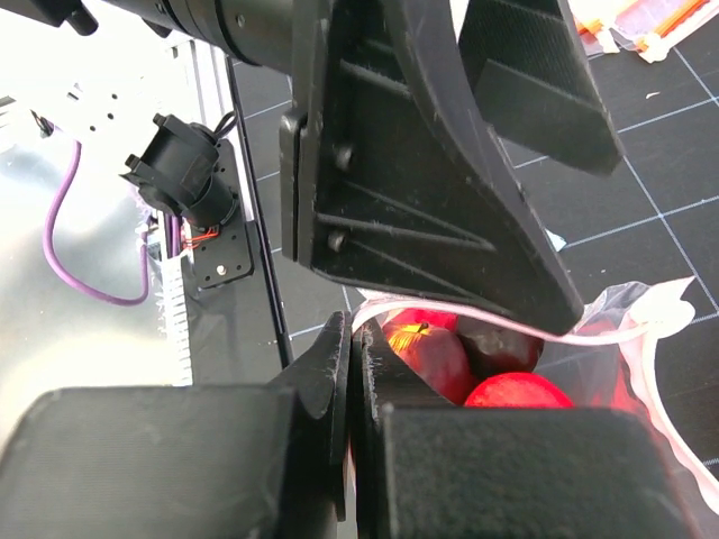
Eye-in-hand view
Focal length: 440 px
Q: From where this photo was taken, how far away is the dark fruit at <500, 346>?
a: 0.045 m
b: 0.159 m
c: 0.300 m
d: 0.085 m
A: c
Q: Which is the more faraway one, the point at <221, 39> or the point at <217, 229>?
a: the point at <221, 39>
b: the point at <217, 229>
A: b
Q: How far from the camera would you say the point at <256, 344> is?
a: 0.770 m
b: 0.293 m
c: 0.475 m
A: c
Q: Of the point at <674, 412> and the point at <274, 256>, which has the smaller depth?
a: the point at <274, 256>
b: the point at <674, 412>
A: b
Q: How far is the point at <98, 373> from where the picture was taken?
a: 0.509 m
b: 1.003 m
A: a
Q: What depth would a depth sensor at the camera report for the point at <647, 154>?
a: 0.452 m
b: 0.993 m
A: a
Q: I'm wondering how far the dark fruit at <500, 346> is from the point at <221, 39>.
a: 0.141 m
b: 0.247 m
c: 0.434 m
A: b
